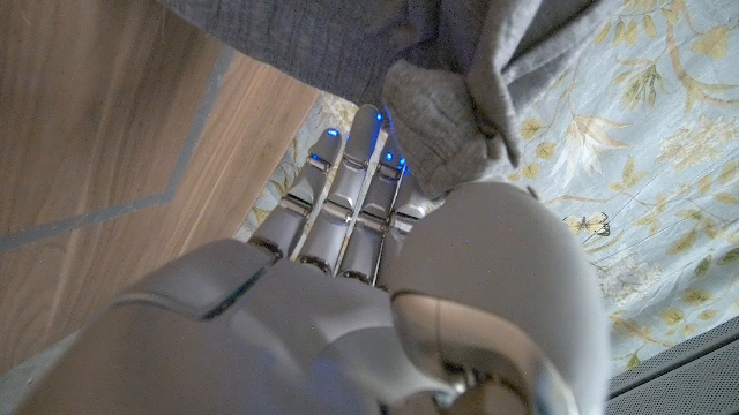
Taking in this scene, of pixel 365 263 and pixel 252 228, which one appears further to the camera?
pixel 252 228

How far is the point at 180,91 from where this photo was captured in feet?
0.78

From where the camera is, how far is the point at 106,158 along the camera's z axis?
222 millimetres

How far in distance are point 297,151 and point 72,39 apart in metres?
0.40

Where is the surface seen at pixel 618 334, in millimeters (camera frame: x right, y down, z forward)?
(487, 219, 512)

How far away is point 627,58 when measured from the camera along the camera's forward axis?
385mm

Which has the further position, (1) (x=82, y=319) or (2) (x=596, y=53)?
(2) (x=596, y=53)

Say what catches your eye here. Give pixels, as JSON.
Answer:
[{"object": "shorts", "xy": [445, 115]}]

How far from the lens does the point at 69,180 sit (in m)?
0.21

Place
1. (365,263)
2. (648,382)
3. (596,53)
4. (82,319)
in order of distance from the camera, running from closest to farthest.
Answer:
1. (365,263)
2. (82,319)
3. (596,53)
4. (648,382)

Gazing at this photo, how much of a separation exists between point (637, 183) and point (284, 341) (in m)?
0.60

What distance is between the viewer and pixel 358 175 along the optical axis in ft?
0.41

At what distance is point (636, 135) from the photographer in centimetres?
41.1

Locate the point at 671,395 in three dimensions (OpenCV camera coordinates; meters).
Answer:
(1.192, 0.666, 1.031)

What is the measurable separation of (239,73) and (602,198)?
584 mm

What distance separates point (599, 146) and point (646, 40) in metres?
0.14

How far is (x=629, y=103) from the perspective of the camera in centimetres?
40.1

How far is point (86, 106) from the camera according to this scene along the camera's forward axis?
183mm
